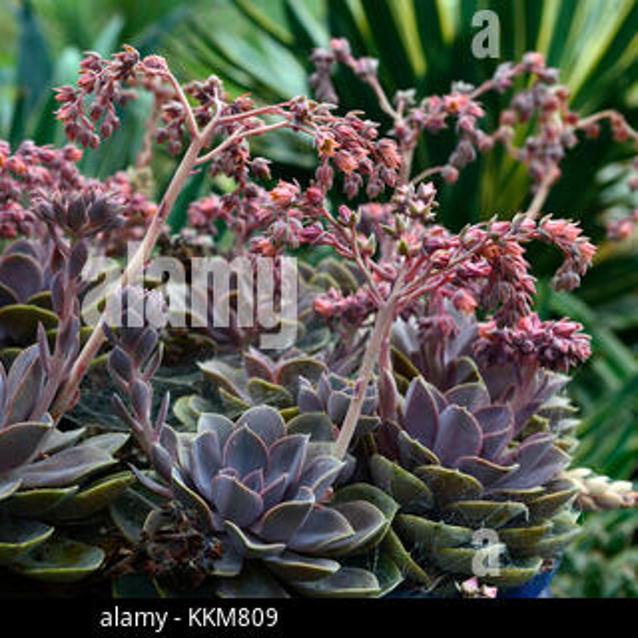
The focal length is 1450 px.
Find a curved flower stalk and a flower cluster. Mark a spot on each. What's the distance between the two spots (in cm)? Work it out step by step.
Curved flower stalk: pixel (206, 142), depth ≈ 62.6 cm
Flower cluster: pixel (535, 343), depth ≈ 64.1 cm
Difference across the image ≈ 17.0 cm
Depth difference = 64.1 − 62.6 = 1.5 cm
Distance = √(difference across the image² + depth difference²) = √(17.0² + 1.5²) = 17.1 cm
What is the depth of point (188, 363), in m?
0.744
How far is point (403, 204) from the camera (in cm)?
62.9
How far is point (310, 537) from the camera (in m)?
0.591
